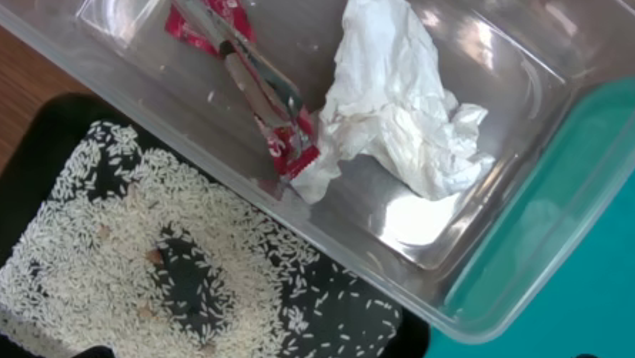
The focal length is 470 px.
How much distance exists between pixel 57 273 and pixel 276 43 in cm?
21.2

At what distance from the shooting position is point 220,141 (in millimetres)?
305

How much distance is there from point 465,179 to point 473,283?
71 millimetres

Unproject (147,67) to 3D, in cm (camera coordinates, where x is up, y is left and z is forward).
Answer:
(7.1, 10.9, 31.0)

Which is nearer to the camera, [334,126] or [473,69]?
[334,126]

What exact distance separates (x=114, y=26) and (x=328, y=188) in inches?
6.78

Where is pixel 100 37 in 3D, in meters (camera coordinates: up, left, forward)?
(0.090, 0.138, 0.309)

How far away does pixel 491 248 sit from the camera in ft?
0.971

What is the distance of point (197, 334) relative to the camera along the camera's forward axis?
31.5cm

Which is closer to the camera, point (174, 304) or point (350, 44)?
point (350, 44)

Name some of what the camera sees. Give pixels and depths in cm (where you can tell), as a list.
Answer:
- crumpled white napkin [401,94]: 26.2 cm
- red wrapper [290,147]: 28.1 cm
- clear tub [571,50]

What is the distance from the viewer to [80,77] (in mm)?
214

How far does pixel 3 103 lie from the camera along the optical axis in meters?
0.320

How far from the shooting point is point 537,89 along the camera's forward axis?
302 millimetres

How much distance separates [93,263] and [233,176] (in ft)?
0.537

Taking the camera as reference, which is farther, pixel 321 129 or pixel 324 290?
pixel 324 290

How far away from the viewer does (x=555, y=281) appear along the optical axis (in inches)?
12.09

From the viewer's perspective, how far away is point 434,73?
0.263m
